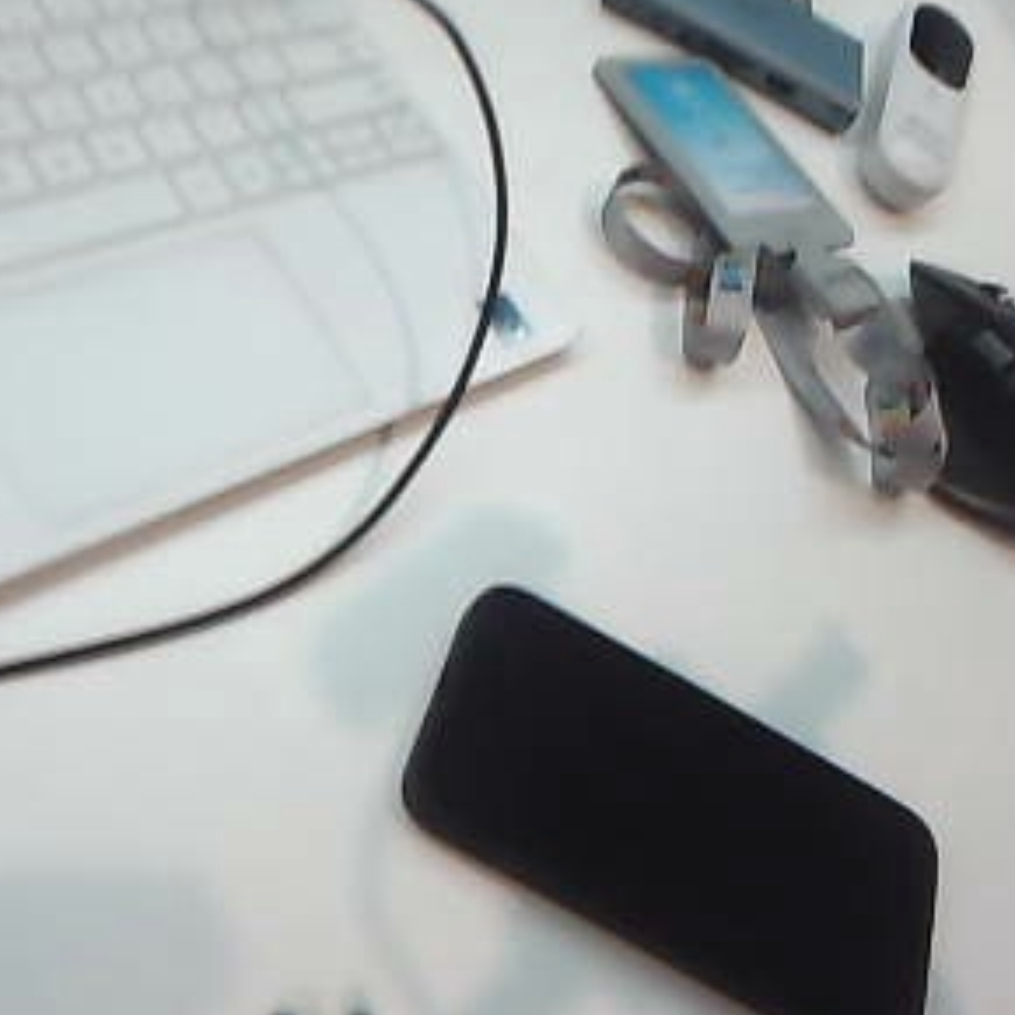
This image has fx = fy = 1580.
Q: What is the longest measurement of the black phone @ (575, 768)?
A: 16.4cm
